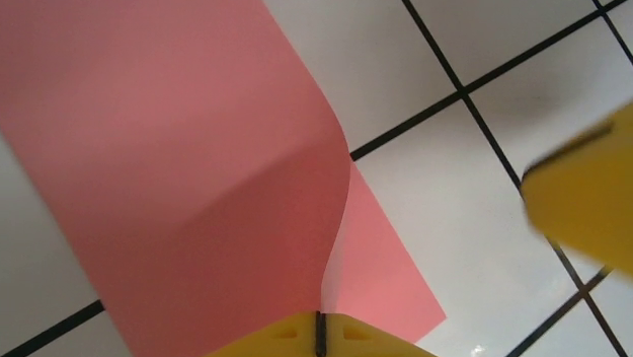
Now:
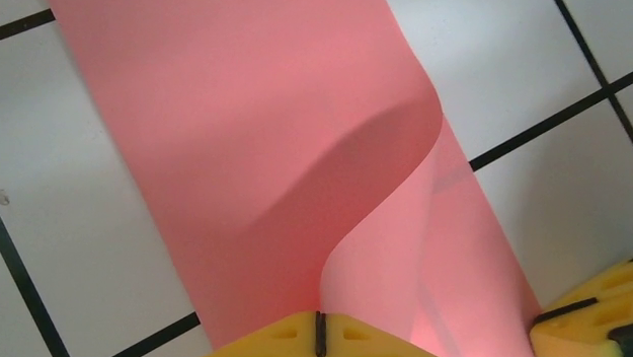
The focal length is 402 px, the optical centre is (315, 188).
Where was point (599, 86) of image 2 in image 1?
[454, 89]
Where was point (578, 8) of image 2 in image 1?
[434, 25]
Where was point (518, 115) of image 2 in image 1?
[387, 114]
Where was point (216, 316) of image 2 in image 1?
[118, 304]
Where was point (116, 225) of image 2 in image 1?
[19, 227]
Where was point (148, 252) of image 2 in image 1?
[50, 249]
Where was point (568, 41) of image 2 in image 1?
[427, 51]
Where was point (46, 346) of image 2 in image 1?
out of view
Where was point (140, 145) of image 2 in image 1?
[40, 153]
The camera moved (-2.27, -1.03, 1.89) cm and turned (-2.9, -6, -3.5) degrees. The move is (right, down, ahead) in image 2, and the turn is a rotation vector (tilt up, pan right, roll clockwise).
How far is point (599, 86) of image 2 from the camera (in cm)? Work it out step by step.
Same point in image 1: (454, 89)
Lens distortion: small
With the camera's turn undone = (454, 89) rotated by (2.9, 6, 3.5) degrees = (512, 73)
Parallax in x = 512 − 599 = -87 px
Pixels from centre = 512 − 315 = 197 px
Depth = (focal length × move right − pixels from centre × move ahead) ÷ parallax = (402 × (-2.27) − 197 × 1.89) ÷ (-87) = (-912.54 − 372.33) ÷ (-87) = -1284.87 ÷ (-87) = 14.8 cm
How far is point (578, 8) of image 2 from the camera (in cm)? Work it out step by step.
Same point in image 1: (434, 25)
Lens distortion: small
With the camera's turn undone = (434, 25) rotated by (2.9, 6, 3.5) degrees = (496, 3)
Parallax in x = 496 − 578 = -82 px
Pixels from centre = 496 − 315 = 181 px
Depth = (focal length × move right − pixels from centre × move ahead) ÷ parallax = (402 × (-2.27) − 181 × 1.89) ÷ (-82) = (-912.54 − 342.09) ÷ (-82) = -1254.63 ÷ (-82) = 15.3 cm
